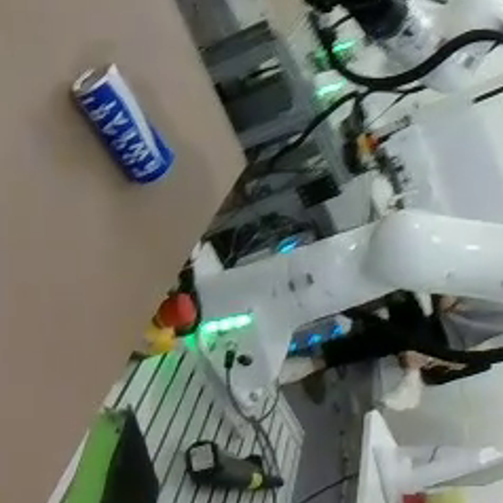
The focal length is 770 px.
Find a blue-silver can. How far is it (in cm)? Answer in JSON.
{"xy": [104, 96], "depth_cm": 76.1}
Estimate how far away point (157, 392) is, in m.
0.946
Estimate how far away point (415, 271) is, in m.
1.011
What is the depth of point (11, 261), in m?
0.576
